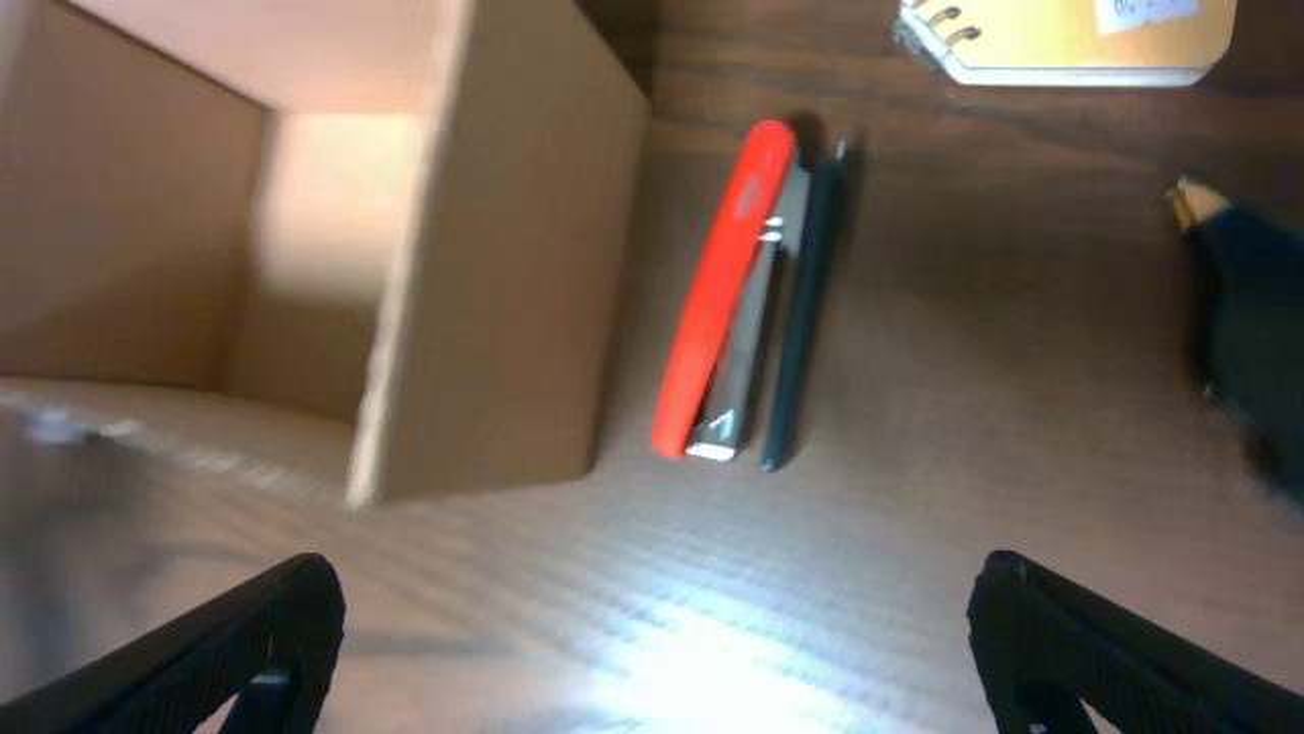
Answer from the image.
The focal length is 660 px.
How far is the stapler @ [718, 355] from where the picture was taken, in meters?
0.195 meters
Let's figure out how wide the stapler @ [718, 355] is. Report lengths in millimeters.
23 millimeters
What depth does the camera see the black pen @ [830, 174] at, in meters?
0.195 meters
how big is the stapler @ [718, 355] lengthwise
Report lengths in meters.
0.100 meters
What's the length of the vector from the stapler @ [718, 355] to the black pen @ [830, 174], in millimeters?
63 millimeters
